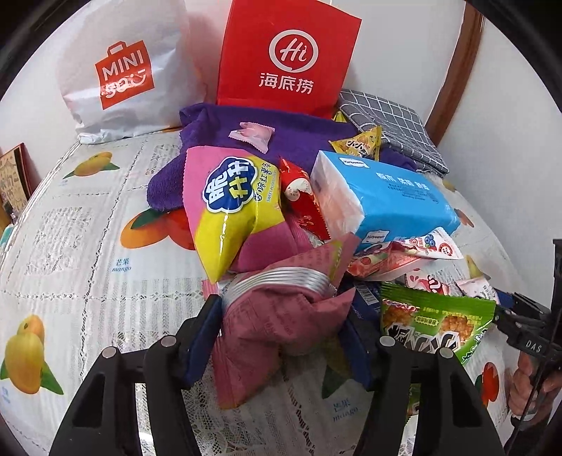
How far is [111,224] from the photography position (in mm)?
145

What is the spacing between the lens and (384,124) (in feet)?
1.256

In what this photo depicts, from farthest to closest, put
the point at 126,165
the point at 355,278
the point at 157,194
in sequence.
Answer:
the point at 126,165 → the point at 157,194 → the point at 355,278

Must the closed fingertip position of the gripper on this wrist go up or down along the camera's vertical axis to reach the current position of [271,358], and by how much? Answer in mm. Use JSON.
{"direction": "down", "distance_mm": 21}

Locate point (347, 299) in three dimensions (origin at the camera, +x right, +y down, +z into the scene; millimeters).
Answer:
(32, 26, 92)

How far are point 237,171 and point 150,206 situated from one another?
0.321 ft

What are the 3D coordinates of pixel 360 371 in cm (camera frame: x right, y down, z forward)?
(3.2, 4.9, 6.8)

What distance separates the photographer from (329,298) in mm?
95

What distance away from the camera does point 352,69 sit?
1.229 feet

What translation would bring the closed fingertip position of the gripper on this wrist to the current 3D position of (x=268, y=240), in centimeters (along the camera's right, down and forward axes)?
(-0.4, -3.6, -1.5)

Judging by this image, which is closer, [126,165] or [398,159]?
[126,165]

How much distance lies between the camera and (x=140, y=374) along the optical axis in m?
0.057

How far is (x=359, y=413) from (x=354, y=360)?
0.186ft

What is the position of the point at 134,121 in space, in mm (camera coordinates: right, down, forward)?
(-223, -192, 244)

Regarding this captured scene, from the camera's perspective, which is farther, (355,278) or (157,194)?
(157,194)

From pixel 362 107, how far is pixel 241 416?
0.567 m

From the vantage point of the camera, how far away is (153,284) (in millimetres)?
124

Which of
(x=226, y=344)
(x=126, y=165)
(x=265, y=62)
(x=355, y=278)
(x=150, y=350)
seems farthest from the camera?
(x=265, y=62)

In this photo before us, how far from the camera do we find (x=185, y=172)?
12.6cm

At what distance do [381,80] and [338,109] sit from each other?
8.46 inches

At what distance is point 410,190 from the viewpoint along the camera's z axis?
161 mm

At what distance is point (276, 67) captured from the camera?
268mm

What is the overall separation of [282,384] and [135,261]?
4.95 inches

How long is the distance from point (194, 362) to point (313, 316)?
0.169 feet

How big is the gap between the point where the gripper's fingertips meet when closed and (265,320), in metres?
0.043

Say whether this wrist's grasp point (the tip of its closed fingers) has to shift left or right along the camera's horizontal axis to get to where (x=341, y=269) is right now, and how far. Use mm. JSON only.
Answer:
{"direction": "right", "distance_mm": 32}

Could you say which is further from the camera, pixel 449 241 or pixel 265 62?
pixel 265 62
